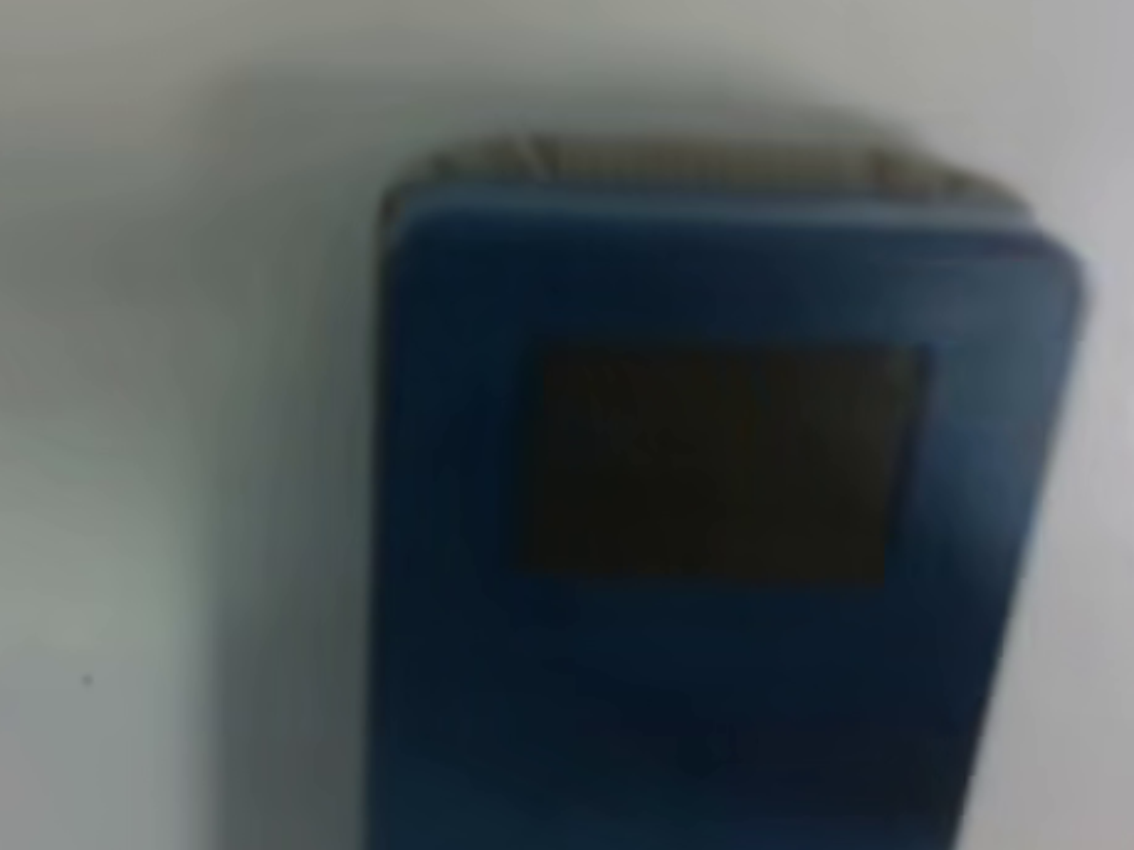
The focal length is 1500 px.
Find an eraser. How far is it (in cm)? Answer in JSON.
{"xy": [707, 690], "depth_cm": 13.4}
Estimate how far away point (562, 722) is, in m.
0.136
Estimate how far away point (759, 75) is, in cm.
13.7
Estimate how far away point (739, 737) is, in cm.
13.6
